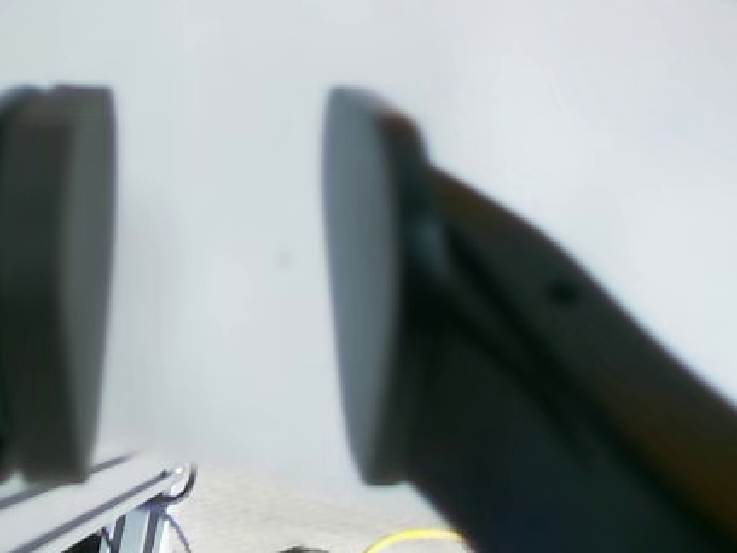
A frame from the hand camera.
How far from the camera would you say the spot at (179,55) is, in centimeters? Roughly is fine. Format: JSON
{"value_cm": 21}

How far from the camera would you say the spot at (171,533) is, in centimeters? Roughly is fine. Format: JSON
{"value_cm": 89}

How far from the camera would you say the spot at (198,372) is, in centimeters? Roughly is fine. Format: JSON
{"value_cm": 20}

